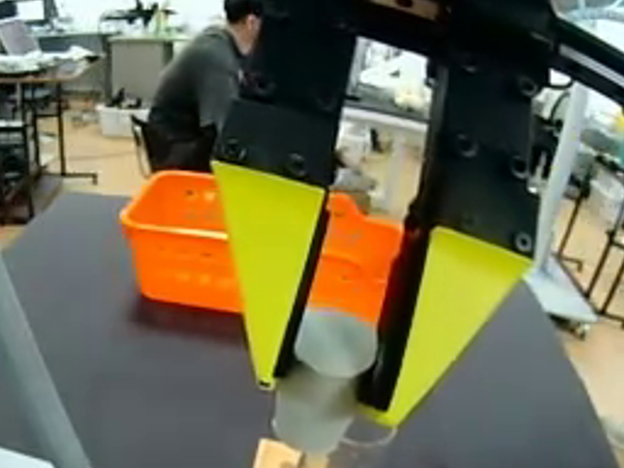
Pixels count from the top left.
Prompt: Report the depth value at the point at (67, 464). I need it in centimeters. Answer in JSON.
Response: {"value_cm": 25}

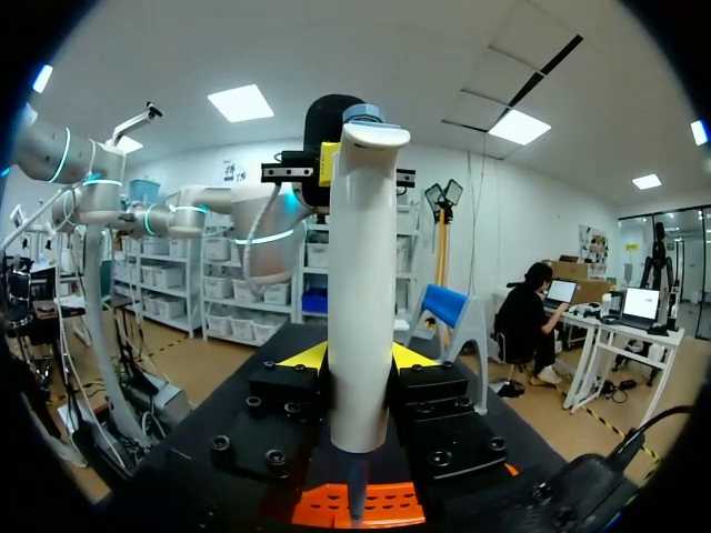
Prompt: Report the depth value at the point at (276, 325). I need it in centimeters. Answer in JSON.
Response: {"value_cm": 223}

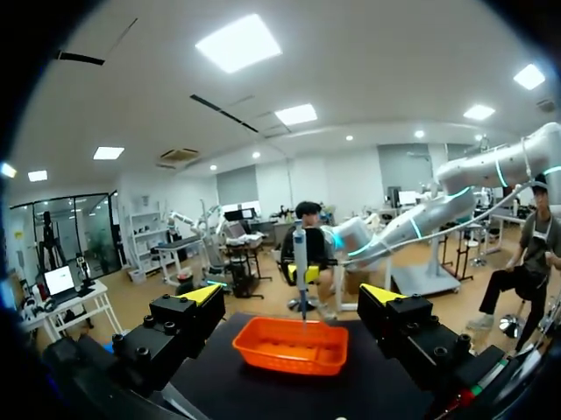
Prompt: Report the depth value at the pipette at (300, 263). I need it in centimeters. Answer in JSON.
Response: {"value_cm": 36}

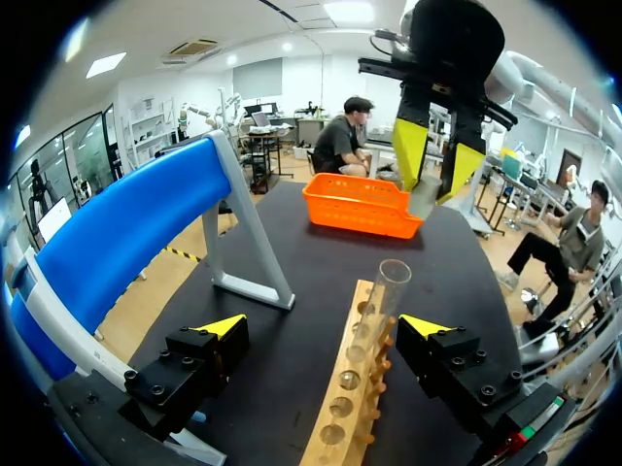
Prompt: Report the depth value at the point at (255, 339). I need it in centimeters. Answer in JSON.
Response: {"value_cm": 28}

